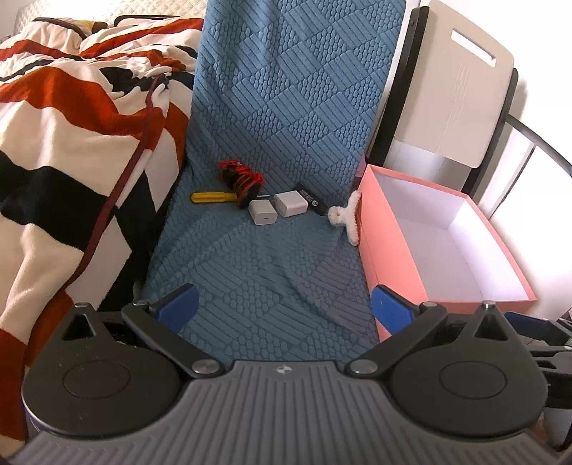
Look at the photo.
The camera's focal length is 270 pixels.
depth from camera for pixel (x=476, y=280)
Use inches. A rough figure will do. 20 in from the camera.
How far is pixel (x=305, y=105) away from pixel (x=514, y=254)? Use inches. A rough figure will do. Roughly 25 in in a straight line.
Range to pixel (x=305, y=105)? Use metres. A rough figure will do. Its depth is about 0.50 m.
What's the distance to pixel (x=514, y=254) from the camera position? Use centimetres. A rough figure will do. Close to 52 cm.
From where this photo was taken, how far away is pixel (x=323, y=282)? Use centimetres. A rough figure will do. Roughly 44 cm.
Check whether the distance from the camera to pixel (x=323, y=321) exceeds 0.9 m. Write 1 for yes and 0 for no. 0
